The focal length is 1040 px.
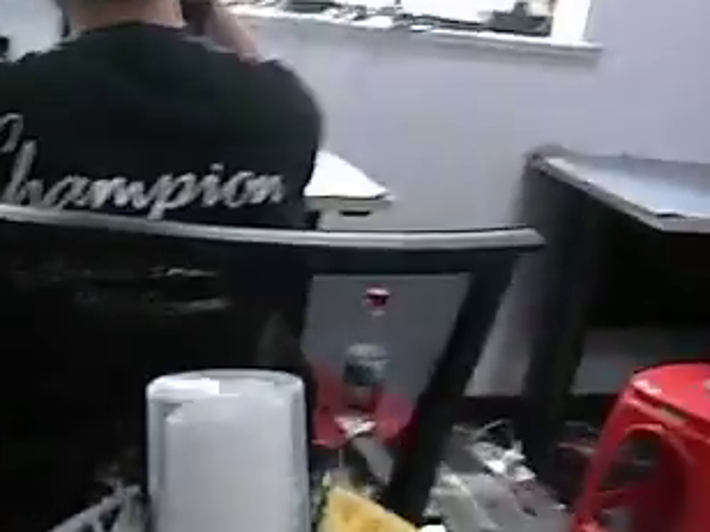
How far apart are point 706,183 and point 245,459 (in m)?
2.27

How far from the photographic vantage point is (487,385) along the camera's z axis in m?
2.42

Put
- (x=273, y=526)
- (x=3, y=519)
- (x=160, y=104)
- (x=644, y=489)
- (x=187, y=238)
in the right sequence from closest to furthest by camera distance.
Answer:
(x=273, y=526) → (x=187, y=238) → (x=3, y=519) → (x=160, y=104) → (x=644, y=489)

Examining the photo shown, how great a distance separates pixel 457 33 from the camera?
2.19 metres

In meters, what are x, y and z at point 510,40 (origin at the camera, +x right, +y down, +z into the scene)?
(0.321, -0.470, 2.225)

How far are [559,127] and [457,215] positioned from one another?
0.28 m

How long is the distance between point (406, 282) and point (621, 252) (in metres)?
1.57

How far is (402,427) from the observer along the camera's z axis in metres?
0.80

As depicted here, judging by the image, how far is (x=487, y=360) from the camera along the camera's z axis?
239.5cm

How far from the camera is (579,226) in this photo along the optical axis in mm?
2214

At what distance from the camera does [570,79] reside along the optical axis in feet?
7.50

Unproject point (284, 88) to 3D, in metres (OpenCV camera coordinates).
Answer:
(-0.066, -0.167, 0.983)

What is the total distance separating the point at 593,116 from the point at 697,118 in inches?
10.11

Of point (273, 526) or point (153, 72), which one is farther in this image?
point (153, 72)

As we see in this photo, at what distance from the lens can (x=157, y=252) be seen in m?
0.66

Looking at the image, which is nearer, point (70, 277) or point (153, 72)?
point (70, 277)

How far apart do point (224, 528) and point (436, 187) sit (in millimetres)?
2163

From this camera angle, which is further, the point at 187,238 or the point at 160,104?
the point at 160,104

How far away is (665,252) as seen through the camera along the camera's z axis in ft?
7.33

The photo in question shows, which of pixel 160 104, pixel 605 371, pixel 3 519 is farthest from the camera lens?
pixel 605 371

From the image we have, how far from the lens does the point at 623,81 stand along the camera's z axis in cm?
232.5

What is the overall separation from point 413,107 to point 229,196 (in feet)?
4.30

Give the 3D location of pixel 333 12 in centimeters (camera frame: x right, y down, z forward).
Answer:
(-4.6, -51.3, 212.7)
